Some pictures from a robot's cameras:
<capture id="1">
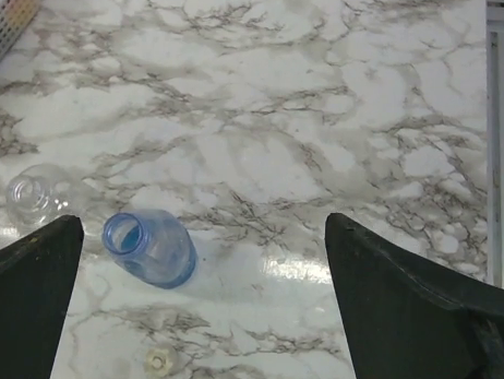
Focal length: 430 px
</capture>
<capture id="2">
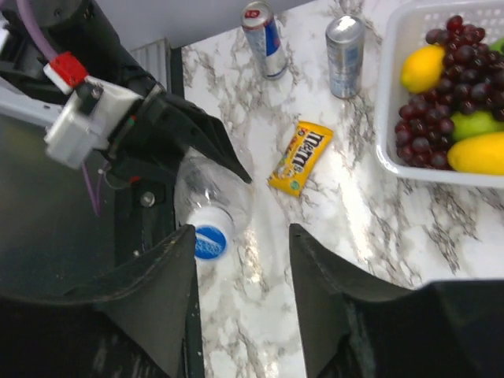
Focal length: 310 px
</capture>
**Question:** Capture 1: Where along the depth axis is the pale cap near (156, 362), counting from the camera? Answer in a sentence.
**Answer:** The pale cap near (156, 362) sits about 0.473 m away.

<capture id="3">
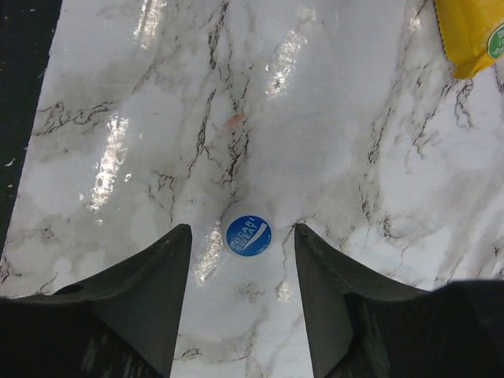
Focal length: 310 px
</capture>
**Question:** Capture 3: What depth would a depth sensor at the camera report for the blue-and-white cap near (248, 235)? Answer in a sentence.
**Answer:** Its depth is about 0.166 m.

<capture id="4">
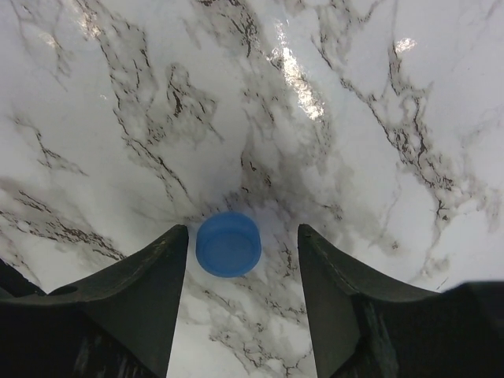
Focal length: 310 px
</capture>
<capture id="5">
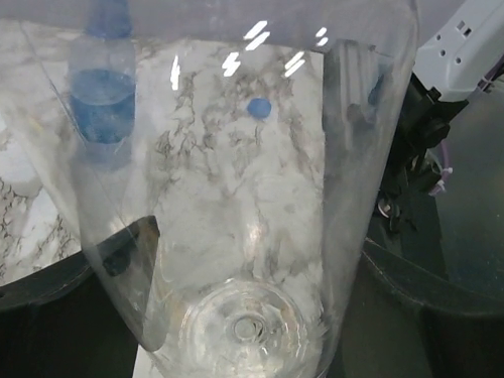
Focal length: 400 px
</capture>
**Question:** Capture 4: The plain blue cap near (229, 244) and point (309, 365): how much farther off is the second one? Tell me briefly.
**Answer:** Roughly 0.073 m.

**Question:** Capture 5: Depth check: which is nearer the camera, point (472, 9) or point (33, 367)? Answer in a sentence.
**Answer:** It's point (33, 367).

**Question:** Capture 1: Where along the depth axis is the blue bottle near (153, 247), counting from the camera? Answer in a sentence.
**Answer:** Its depth is about 0.302 m.

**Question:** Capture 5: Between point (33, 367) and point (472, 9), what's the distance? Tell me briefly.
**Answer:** Best guess: 0.436 m.

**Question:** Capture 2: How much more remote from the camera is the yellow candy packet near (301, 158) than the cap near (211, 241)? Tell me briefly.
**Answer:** Roughly 0.310 m farther from the camera.

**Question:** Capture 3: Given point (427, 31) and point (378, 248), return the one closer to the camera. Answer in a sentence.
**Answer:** Pretty sure it's point (427, 31).

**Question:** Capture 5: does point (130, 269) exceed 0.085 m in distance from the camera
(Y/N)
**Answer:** Y

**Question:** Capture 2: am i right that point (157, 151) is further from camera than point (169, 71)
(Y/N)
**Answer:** N

